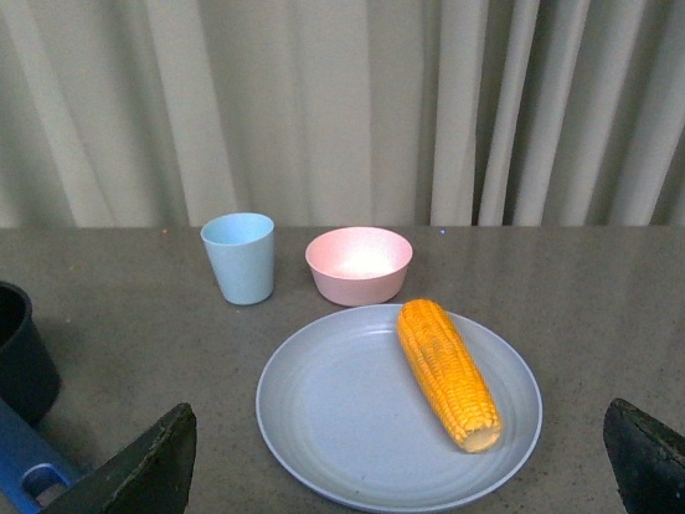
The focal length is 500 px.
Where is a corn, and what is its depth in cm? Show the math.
Position in the image: (446, 374)
Opposite edges: (420, 389), (475, 361)
Apparent size = √((475 - 420)² + (389 - 361)²) = 62 px
Physical size ≈ 4.9 cm
Depth = focal length · physical size / apparent size = 500 · 4.9 / 62 = 39.5 cm
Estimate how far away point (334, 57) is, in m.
0.586
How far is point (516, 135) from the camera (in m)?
0.662
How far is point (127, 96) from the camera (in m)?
0.637
